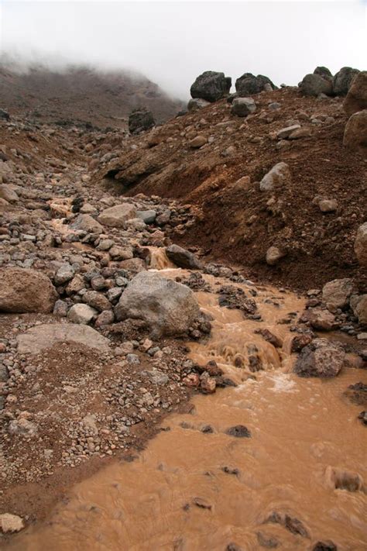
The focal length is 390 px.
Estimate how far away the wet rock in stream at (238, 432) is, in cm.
544.1
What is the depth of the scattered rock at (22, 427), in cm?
490.2
